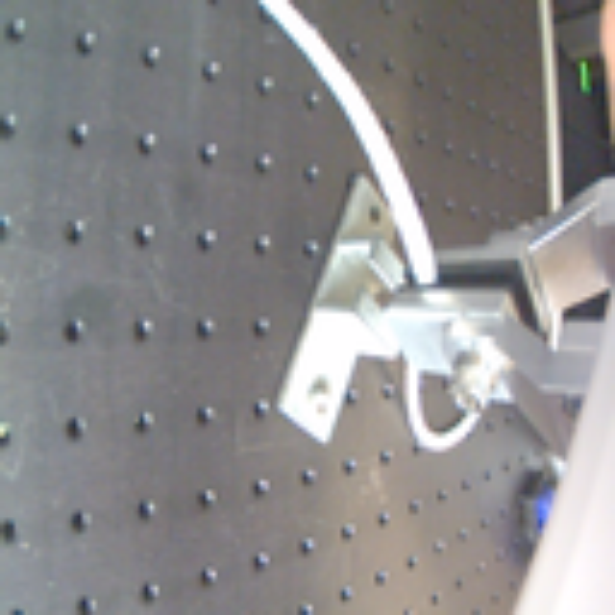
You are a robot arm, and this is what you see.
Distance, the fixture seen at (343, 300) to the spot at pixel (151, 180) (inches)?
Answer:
3 inches
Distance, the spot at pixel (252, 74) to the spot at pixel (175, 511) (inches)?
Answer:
5 inches
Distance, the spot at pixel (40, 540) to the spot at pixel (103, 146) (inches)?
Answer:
4 inches
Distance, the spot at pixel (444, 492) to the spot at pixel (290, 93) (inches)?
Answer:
7 inches
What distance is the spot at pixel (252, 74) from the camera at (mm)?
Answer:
191 millimeters
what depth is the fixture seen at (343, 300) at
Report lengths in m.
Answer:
0.20 meters
